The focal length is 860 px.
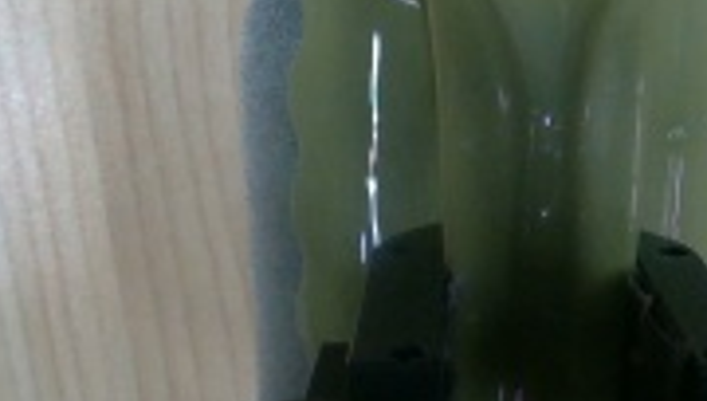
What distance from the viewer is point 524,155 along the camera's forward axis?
8.6 cm

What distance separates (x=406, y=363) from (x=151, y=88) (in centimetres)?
11.3

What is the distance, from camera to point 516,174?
8.7 centimetres

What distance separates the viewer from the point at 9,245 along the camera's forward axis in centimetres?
17.3

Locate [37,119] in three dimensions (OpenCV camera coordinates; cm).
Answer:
(-5.9, -1.5, 16.9)

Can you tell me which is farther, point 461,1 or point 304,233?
point 304,233

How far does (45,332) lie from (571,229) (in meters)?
0.128

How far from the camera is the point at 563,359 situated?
9.0 cm

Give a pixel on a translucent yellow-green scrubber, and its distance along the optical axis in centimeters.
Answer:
(524,88), 8.5 centimeters

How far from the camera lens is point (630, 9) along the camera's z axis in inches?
3.32

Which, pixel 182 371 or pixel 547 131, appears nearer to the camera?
pixel 547 131

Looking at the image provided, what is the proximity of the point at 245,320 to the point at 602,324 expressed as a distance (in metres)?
0.113

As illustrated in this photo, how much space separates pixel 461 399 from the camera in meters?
0.092

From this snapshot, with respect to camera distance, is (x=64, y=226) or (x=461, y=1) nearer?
(x=461, y=1)

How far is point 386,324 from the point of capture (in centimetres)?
8.0

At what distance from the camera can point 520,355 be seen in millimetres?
90

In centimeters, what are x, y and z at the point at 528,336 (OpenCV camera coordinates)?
(1.9, 1.5, 9.0)
